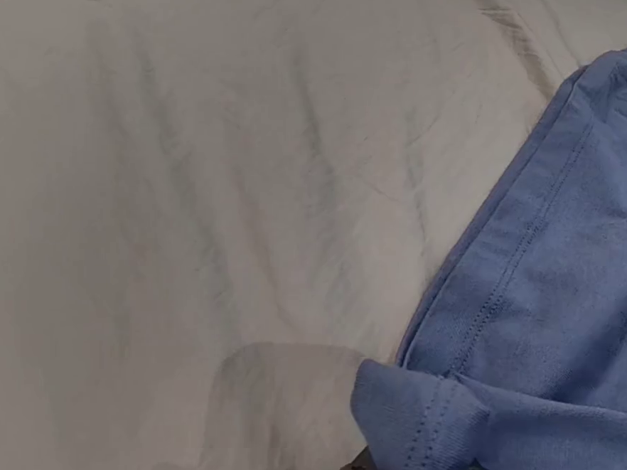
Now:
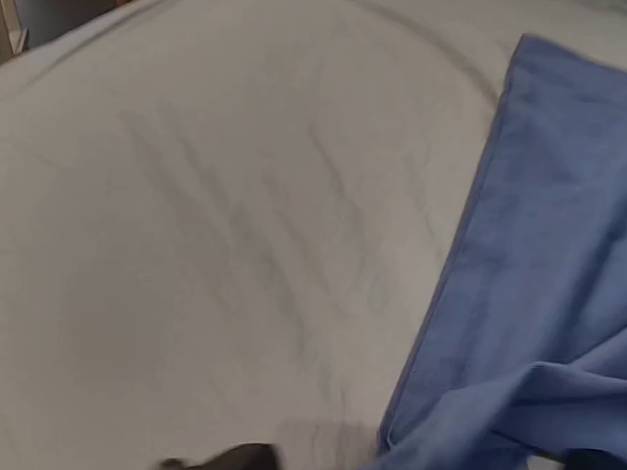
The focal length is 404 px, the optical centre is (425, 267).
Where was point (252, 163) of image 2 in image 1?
[216, 95]
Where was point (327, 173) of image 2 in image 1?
[304, 119]
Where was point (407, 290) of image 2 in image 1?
[377, 297]
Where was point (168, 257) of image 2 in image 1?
[91, 210]
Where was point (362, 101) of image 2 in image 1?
[368, 36]
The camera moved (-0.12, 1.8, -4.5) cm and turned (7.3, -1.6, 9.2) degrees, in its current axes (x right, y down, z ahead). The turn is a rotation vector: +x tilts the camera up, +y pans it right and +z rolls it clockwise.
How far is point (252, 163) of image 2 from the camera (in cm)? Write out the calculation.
Match in image 1: (216, 95)
Lens distortion: too large to triangulate
Estimated depth ~ 21.5 cm
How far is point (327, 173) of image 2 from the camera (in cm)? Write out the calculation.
Match in image 1: (304, 119)
Lens distortion: too large to triangulate
Estimated depth ~ 21.7 cm
